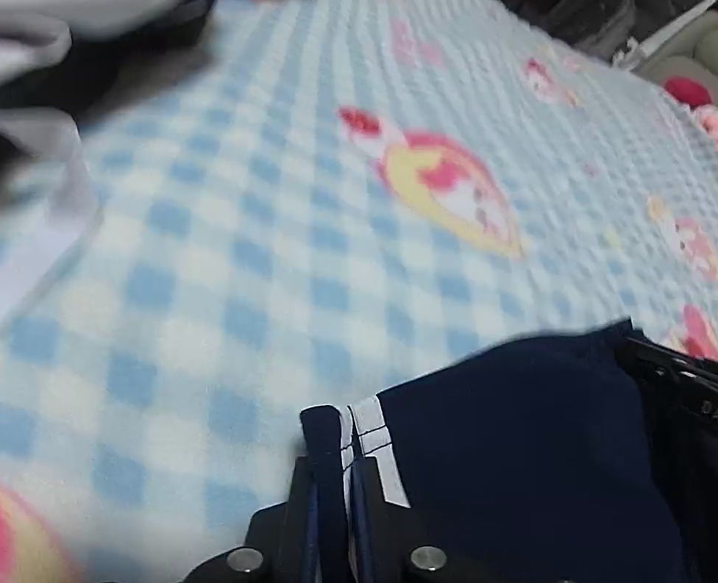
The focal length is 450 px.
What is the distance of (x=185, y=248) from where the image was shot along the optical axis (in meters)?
0.135

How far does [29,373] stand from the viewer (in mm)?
90

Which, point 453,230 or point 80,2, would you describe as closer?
point 80,2

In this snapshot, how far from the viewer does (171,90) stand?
20.5 centimetres

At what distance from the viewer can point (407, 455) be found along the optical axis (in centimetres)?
13.3

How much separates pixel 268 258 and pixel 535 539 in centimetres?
13.5

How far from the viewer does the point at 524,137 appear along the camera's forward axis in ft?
1.339

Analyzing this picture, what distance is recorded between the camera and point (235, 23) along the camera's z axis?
306 millimetres

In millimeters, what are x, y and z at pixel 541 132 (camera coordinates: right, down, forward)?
(203, -181, 456)

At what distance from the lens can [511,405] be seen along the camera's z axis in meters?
0.162

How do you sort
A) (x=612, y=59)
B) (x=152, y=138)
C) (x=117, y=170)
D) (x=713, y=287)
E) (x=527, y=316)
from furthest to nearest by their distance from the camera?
1. (x=612, y=59)
2. (x=713, y=287)
3. (x=527, y=316)
4. (x=152, y=138)
5. (x=117, y=170)

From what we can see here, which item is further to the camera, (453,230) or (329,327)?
(453,230)

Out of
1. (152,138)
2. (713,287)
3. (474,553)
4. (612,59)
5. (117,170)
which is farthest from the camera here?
(612,59)

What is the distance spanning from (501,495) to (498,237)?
14.6 centimetres

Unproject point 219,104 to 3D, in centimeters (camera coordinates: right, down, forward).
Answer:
(-6.8, -9.7, 20.8)

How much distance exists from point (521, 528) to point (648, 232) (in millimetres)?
454

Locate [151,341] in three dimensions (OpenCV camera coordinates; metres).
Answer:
(-0.056, 0.012, 0.113)

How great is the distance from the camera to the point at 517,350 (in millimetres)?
183

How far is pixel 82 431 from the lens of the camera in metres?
0.090

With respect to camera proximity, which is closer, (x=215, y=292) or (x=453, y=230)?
(x=215, y=292)

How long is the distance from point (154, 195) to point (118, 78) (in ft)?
0.369

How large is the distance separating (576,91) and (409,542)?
880 millimetres

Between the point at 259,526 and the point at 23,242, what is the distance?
0.108 m
